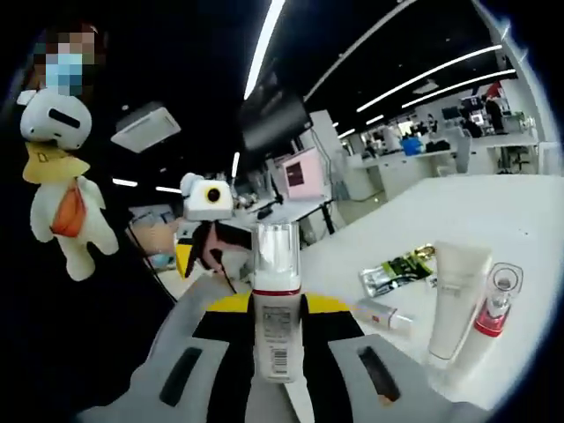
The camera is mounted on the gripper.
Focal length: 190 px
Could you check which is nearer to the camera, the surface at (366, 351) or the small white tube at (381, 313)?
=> The surface at (366, 351)
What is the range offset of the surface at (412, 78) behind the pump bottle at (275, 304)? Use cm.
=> Approximately 281.5 centimeters
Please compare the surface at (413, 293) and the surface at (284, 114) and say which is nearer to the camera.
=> The surface at (413, 293)
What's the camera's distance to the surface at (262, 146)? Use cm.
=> Approximately 95.8 centimeters
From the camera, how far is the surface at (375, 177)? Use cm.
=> Approximately 350.4 centimeters
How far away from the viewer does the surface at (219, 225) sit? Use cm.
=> Approximately 28.8 centimeters
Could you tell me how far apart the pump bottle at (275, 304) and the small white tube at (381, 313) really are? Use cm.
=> Approximately 25.7 centimeters
